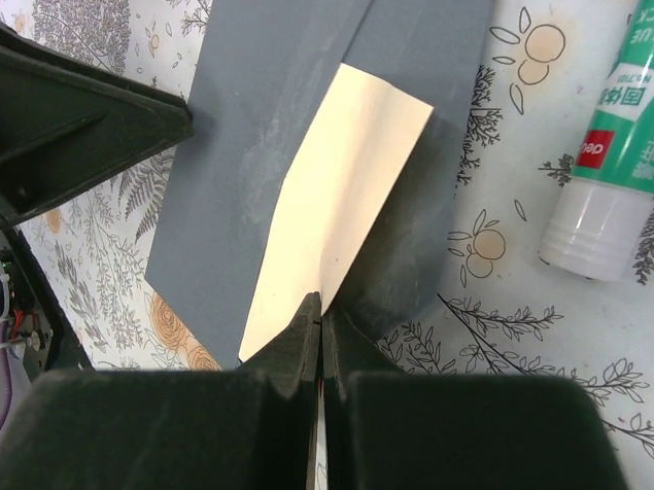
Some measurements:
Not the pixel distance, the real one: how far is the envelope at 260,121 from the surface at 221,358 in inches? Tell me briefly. Around 4.9 inches, point to point.
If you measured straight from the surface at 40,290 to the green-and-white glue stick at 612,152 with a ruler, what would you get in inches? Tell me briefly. That's roughly 17.0 inches.
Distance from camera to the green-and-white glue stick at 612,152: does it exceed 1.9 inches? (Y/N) Y
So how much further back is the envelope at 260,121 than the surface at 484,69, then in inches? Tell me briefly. 2.3 inches more distance.
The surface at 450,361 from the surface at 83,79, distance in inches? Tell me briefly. roughly 6.9 inches
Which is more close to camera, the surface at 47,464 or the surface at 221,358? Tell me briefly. The surface at 47,464.
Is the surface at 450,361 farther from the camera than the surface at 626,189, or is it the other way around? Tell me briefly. That would be the surface at 450,361.
